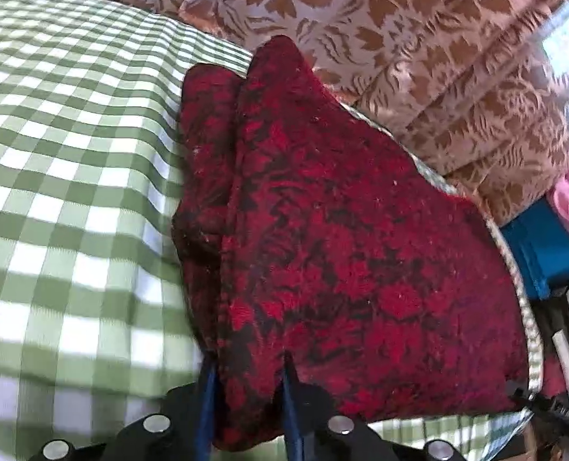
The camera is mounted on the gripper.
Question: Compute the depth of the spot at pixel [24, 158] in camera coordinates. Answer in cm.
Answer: 12.9 cm.

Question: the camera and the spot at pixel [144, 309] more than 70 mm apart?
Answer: yes

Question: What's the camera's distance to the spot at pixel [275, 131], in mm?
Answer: I'd say 170 mm.

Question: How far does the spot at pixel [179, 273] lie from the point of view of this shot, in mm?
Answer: That's 149 mm.

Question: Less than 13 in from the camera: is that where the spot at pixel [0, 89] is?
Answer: yes

